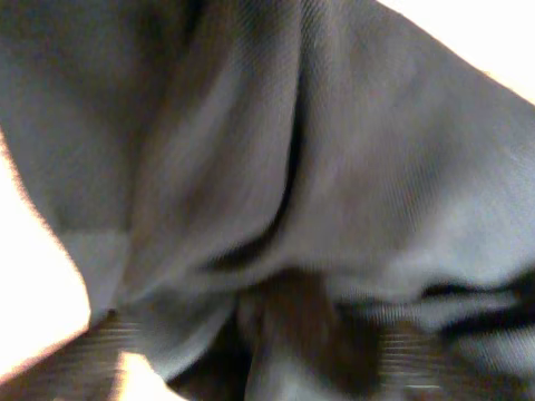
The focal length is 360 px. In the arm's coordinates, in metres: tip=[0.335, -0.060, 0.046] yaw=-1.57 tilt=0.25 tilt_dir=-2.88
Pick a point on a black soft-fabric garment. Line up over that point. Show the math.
Black soft-fabric garment: pixel (329, 215)
Spot straight below the gripper: (254, 272)
Error right in the picture: about 0.021 m
Error up in the picture: about 0.017 m
Picture right, in the arm's axes = (cos(yaw), sin(yaw)) = (cos(-1.57), sin(-1.57)) = (0.001, -1.000)
Picture up, in the arm's axes = (-sin(yaw), cos(yaw)) = (1.000, 0.001)
Move = error right * picture right + error up * picture up = 0.021 * (0.001, -1.000) + 0.017 * (1.000, 0.001) = (0.017, -0.021) m
Target = tip + move = (0.335, -0.060) + (0.017, -0.021) = (0.352, -0.081) m
Distance to move = sqrt(0.017^2 + (-0.021)^2) = 0.027 m
Lined up already (within 0.02 m)? 0.027 >= 0.02, so no
